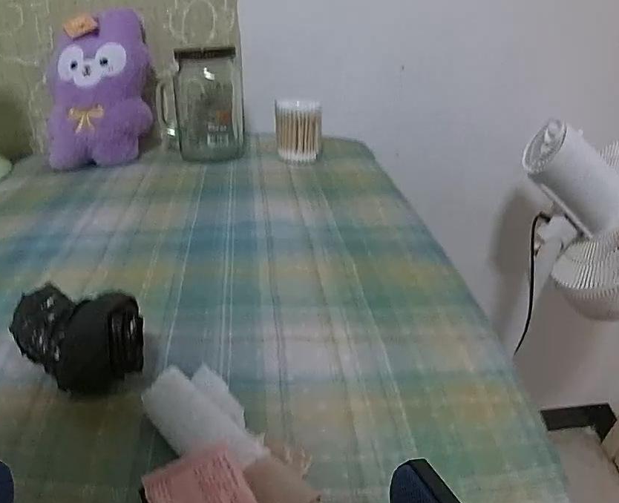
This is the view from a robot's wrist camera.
### Measure the straight-line distance from the surface at x=109, y=421 to the purple plush toy at x=96, y=92. No need to be exact.
Just about 44 cm.

### Which is farther away in this picture, the purple plush toy at x=96, y=92 or the white roll at x=197, y=413?
Looks like the purple plush toy.

### What's the z-distance of the beige roll at x=283, y=482 from the camera? No need to be exact.
Roughly 16 cm.

### Compute the depth of the surface at x=142, y=181 in camera coordinates. No need to be exact.
That's 48 cm.

### Which sits closer to the camera, the surface at x=372, y=79 or the cotton-swab tub at x=298, y=130, in this frame?
The cotton-swab tub at x=298, y=130.

### How far off is the surface at x=109, y=421 from whoever took this picture? No need to be exact.
19 cm, roughly.

